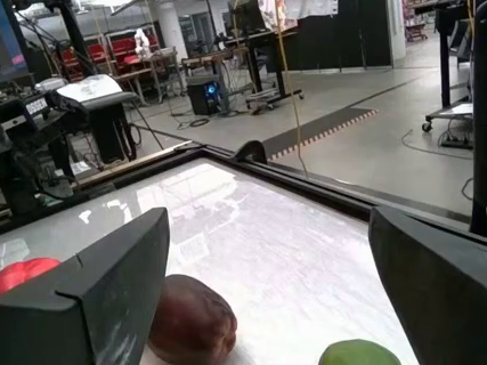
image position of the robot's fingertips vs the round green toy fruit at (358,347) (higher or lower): Higher.
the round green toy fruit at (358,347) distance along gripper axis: 8.4 cm.
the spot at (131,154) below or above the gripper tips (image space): Above.
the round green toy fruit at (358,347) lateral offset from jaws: 6.9 cm right.
